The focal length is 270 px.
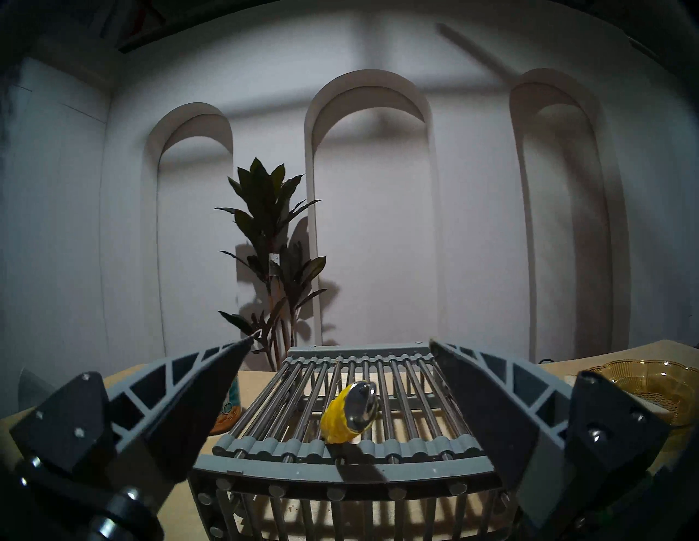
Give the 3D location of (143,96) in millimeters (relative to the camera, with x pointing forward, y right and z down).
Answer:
(1780, -1608, -1385)

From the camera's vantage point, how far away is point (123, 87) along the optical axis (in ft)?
5.957

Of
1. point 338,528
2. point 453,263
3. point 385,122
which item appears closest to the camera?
point 338,528

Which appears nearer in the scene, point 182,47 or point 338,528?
point 338,528

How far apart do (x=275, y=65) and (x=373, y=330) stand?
192.1 cm

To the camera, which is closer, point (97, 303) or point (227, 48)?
point (227, 48)

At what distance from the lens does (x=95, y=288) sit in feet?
5.878

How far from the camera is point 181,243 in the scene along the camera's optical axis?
1.932 meters

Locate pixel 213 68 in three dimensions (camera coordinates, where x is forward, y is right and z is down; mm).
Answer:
(1702, -947, -1468)

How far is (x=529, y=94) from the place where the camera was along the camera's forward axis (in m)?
1.612

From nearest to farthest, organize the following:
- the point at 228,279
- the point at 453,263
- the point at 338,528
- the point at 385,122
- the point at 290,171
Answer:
the point at 338,528 → the point at 453,263 → the point at 290,171 → the point at 385,122 → the point at 228,279

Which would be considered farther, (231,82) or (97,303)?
(97,303)

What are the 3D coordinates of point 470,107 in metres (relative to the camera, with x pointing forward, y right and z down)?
(1.492, 0.774, -0.983)

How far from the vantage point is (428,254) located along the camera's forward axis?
1.713 meters

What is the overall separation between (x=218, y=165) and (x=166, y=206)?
54.9 centimetres

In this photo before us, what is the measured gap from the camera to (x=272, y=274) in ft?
4.871

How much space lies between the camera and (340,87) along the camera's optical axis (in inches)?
66.63

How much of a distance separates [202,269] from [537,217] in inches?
93.31

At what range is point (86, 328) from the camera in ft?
5.554

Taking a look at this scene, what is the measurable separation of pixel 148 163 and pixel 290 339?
68.34 inches

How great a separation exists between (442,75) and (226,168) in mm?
1591

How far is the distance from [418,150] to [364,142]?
1.211ft

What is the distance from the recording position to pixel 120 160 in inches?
70.58
